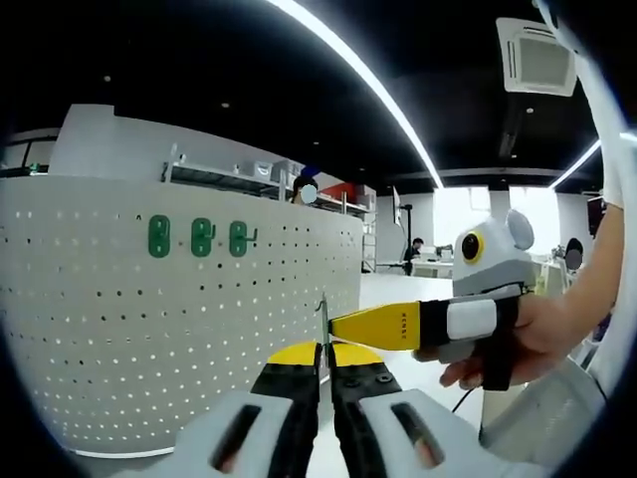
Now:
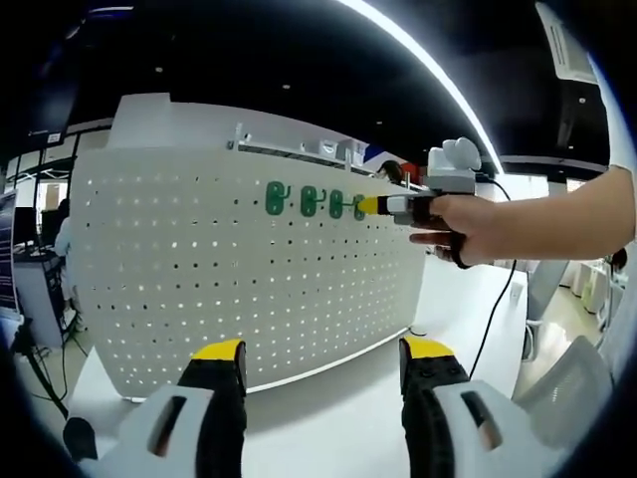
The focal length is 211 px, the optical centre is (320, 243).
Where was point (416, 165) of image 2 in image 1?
[353, 184]
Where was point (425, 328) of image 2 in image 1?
hidden
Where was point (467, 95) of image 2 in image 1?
[408, 113]
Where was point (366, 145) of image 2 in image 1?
[302, 167]
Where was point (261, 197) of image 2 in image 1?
[143, 237]
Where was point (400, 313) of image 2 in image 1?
hidden
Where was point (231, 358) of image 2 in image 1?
on the gripper
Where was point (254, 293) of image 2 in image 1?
[151, 351]
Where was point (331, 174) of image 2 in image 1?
[232, 203]
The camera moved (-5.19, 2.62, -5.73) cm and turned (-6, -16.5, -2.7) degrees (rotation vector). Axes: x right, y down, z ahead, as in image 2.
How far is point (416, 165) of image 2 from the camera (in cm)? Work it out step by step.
In image 1: (353, 184)
Lens distortion: too large to triangulate
Depth by eye ≈ 409.0 cm
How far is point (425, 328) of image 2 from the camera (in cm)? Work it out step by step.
In image 1: hidden, so can't triangulate
Depth by eye ≈ 52.8 cm
